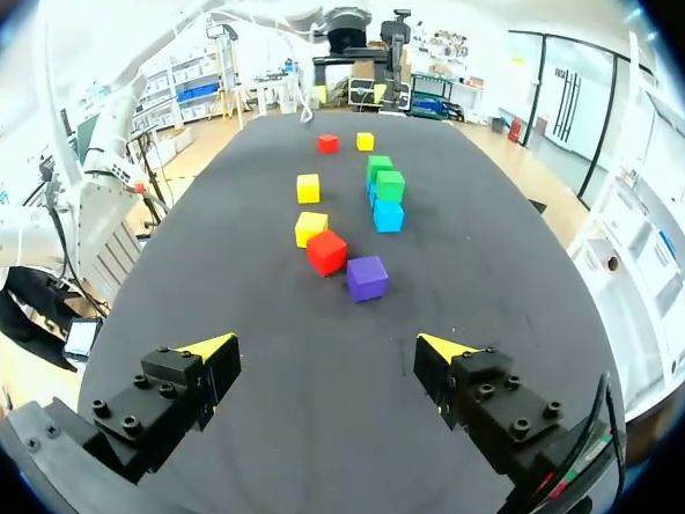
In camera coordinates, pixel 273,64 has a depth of 303.5 centimetres.
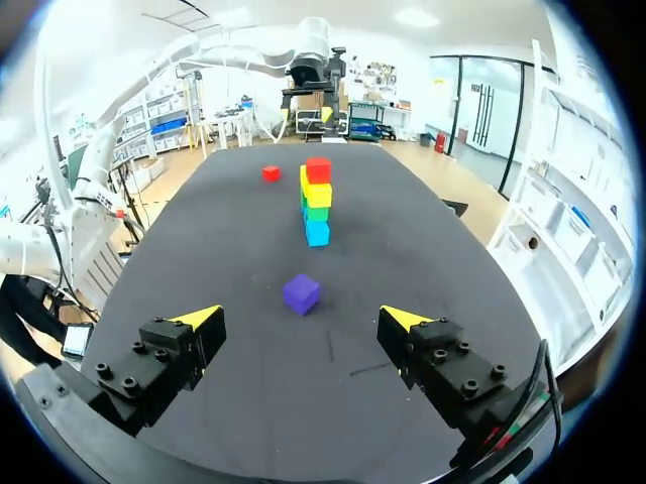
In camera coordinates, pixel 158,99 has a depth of 295.0 centimetres.
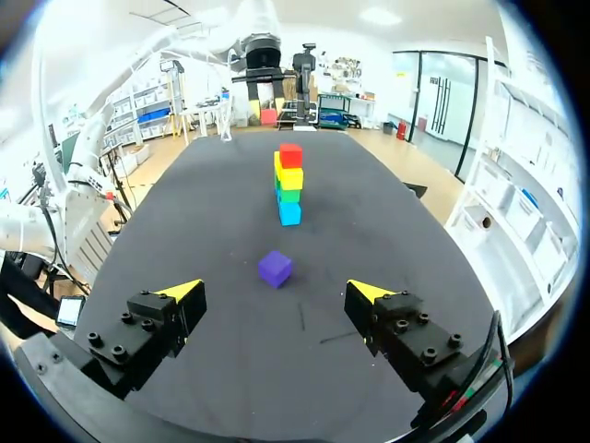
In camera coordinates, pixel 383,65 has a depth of 332.0 centimetres.
